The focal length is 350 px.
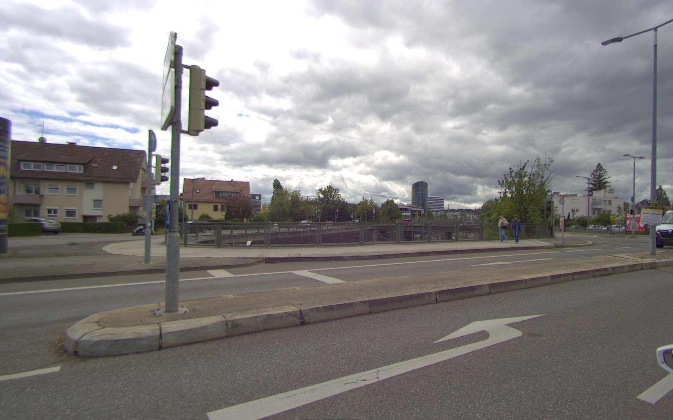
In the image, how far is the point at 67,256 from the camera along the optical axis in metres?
12.1

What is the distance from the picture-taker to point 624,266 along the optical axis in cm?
979

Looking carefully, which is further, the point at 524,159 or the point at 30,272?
the point at 524,159

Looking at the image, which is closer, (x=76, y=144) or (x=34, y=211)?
(x=34, y=211)

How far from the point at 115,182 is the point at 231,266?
42804 mm

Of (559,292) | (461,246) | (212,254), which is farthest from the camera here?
(461,246)

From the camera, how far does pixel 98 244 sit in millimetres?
17795

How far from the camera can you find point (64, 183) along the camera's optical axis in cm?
4259

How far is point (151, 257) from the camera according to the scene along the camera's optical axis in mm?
11616

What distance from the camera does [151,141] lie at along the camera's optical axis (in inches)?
415

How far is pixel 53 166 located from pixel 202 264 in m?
45.4

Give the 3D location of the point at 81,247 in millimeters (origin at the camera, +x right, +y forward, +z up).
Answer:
(-11957, 16007, -1585)

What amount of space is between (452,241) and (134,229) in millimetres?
34605

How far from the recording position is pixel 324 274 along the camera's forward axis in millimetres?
8914

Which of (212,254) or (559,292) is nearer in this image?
(559,292)

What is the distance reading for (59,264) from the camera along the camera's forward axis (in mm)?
9824

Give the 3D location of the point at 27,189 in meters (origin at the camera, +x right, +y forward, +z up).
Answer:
(-39.87, 44.22, 2.79)

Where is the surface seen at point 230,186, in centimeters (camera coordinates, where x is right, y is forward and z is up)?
(-2423, 7693, 567)

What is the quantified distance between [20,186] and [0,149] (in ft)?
127

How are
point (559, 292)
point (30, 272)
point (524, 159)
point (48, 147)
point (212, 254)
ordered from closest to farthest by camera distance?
1. point (559, 292)
2. point (30, 272)
3. point (212, 254)
4. point (524, 159)
5. point (48, 147)

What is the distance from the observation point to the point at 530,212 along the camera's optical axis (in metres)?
30.8

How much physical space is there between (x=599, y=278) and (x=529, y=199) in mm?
22906

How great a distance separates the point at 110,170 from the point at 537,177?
48880 mm
